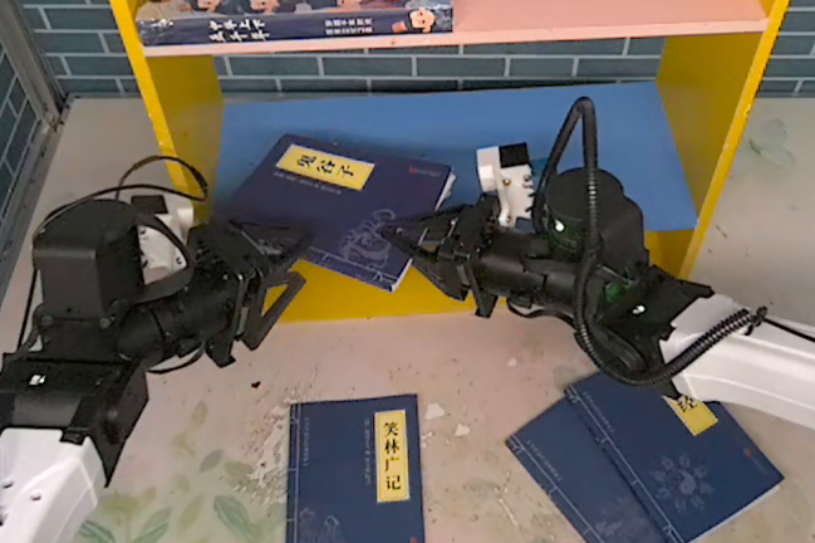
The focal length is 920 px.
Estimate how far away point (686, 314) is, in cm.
65.5
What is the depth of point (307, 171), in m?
0.87
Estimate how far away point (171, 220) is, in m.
0.75
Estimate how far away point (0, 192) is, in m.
1.18
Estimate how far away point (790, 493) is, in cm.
88.8
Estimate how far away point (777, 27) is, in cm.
74.5
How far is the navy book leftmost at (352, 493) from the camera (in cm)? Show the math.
True span: about 13.2 cm
Edge pixels: (284, 493), (421, 493)
Apparent span = 421 - 284 = 137 px
Depth = focal length * true span / apparent span = 920 * 13.2 / 137 = 88.6 cm
